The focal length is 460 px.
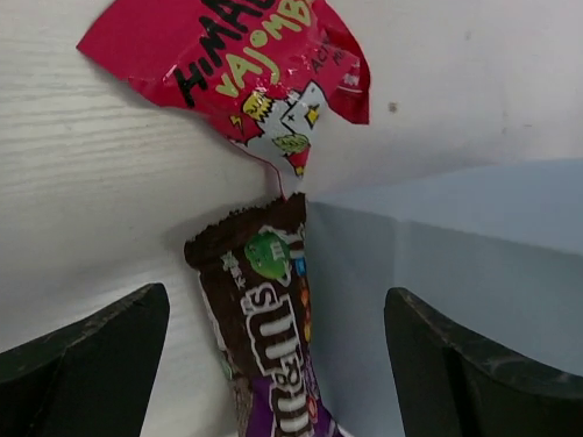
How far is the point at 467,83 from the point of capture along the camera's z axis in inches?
10.72

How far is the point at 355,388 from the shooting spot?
0.20 m

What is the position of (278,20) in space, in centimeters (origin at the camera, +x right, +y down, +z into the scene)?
(-0.4, -6.7, 15.9)

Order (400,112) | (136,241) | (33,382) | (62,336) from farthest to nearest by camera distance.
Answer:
(400,112) → (136,241) → (62,336) → (33,382)

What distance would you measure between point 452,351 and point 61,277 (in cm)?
12.9

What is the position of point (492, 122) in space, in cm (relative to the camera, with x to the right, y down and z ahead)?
(12.9, -6.1, 29.6)

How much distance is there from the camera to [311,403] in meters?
0.19

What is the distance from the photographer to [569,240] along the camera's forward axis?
135 mm

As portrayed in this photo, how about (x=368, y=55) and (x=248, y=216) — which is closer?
(x=248, y=216)

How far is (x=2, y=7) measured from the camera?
5.29 inches

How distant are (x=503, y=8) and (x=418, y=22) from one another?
8.1 centimetres

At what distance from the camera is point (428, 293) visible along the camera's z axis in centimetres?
16.7

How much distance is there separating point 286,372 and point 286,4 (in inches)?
5.39

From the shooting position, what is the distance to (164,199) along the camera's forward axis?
17.3cm

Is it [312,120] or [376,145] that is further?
[376,145]

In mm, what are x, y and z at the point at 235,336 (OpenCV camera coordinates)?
(-22, 47, 180)

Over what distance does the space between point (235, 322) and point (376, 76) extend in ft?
0.45

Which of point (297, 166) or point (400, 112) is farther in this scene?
point (400, 112)

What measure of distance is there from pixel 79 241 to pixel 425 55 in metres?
0.19

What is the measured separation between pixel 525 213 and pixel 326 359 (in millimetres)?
112

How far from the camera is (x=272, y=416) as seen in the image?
183 mm

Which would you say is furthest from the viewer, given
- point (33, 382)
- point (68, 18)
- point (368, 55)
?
point (368, 55)

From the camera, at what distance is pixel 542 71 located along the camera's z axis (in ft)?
1.06
